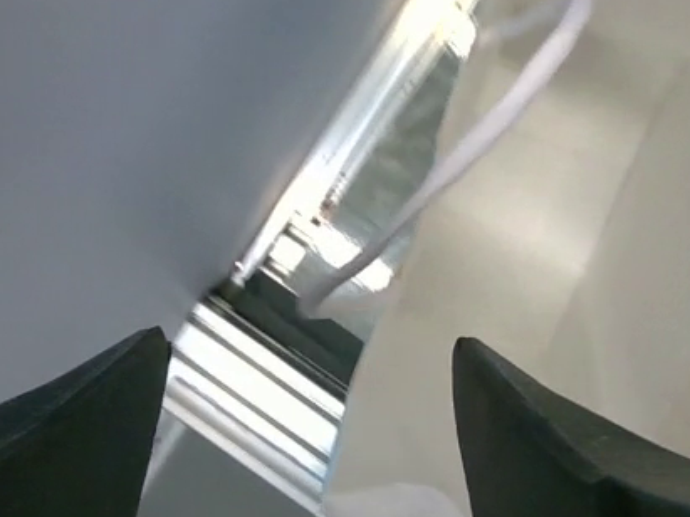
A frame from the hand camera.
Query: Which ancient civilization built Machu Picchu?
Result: The Inca
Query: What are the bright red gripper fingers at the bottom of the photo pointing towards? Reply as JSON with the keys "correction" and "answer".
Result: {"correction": "The gripper fingers are black, not bright red.", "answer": "They point up into the scene, towards the shiny metallic strips and the pale surface."}
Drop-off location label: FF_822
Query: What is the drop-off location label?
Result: FF_822
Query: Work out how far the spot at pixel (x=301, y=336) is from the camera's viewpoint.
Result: Approximately 18.9 inches.
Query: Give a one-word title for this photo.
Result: Cord
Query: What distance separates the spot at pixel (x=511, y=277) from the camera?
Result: Approximately 17.6 inches.
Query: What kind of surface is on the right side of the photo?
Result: A smooth, pale beige surface
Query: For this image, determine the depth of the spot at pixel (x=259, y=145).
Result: Approximately 14.9 inches.
